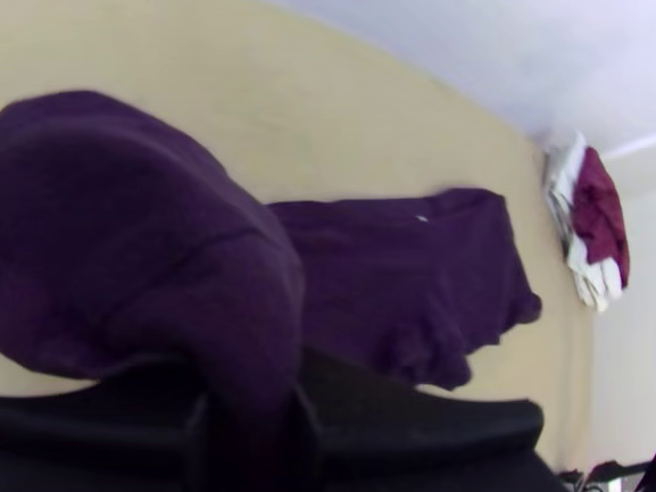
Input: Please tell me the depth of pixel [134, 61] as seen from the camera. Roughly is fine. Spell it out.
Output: Two hundred thirty-two millimetres
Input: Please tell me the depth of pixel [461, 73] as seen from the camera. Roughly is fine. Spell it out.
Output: Five hundred ninety-five millimetres
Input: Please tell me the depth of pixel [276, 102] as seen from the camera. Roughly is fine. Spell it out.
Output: Three hundred three millimetres
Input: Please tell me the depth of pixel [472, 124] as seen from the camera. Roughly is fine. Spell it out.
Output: Five hundred seventeen millimetres
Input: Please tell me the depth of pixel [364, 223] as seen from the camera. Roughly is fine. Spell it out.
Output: Three hundred nineteen millimetres
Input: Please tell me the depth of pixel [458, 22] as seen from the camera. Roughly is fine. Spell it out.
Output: Four hundred seventy-three millimetres
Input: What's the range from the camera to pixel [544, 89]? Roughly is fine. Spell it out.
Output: Six hundred forty-six millimetres
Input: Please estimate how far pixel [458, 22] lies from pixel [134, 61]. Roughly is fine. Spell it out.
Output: Four hundred forty-eight millimetres
